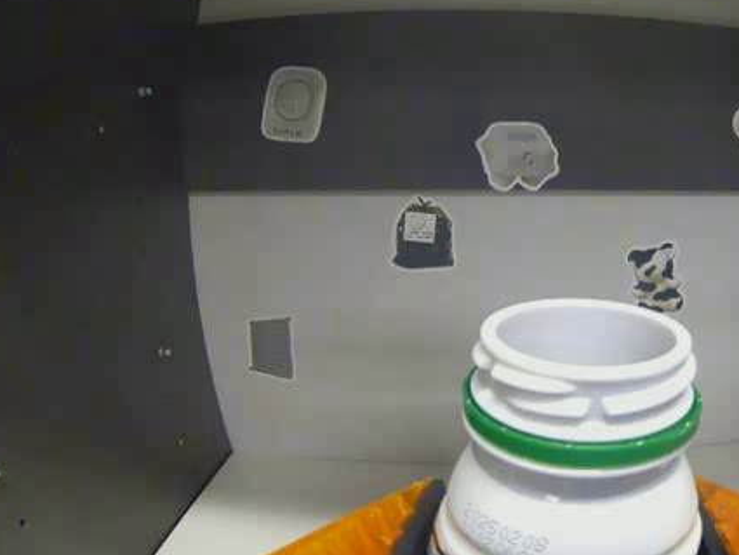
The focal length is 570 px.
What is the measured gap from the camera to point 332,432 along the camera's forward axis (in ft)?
1.237

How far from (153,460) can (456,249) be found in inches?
9.18

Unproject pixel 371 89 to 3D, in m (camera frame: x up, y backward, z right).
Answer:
(0.123, -0.311, -0.004)

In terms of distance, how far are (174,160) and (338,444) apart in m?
0.235

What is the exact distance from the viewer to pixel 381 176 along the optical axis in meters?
0.322

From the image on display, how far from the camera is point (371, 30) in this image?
302 mm

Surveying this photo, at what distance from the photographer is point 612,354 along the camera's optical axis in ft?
0.299

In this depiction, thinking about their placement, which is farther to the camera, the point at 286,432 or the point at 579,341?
the point at 286,432

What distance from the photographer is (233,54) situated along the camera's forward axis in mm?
321

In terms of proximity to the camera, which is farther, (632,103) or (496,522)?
(632,103)

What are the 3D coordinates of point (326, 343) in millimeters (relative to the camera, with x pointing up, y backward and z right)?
(-48, -358, -29)

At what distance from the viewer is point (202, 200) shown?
1.142ft

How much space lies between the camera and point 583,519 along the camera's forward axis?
7.2 cm

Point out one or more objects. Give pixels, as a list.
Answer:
- cabinet [7, 246]

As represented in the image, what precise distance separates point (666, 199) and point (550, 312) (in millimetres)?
253

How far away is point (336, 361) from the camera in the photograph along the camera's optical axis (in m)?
0.360

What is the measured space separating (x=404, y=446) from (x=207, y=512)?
147 millimetres

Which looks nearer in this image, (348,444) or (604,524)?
(604,524)
